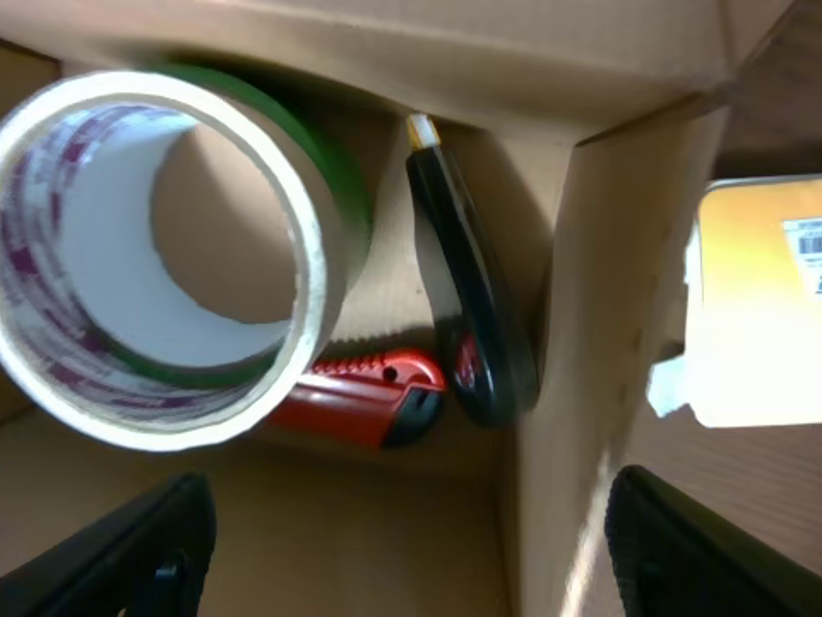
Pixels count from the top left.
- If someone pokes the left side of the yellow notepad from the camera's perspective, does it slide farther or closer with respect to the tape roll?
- Farther.
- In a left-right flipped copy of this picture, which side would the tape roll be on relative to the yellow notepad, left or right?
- Right.
